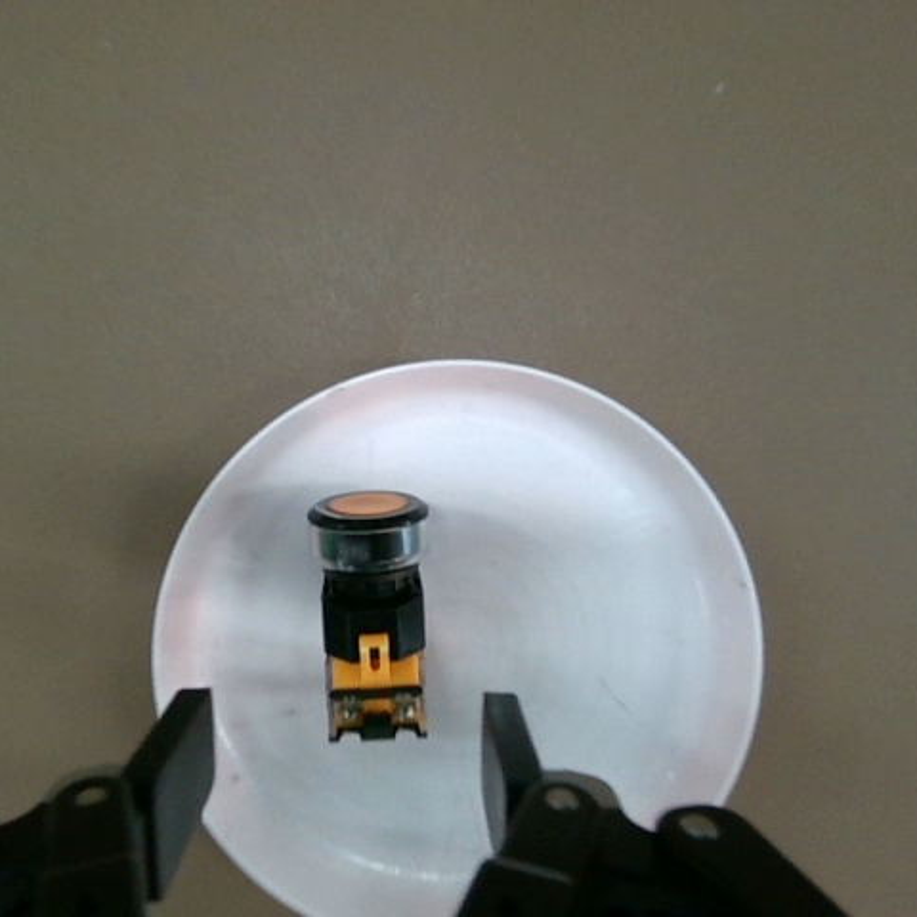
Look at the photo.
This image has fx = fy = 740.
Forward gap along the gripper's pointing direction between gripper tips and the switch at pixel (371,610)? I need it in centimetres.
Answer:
4.0 cm
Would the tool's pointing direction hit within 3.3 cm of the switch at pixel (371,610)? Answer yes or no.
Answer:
Yes
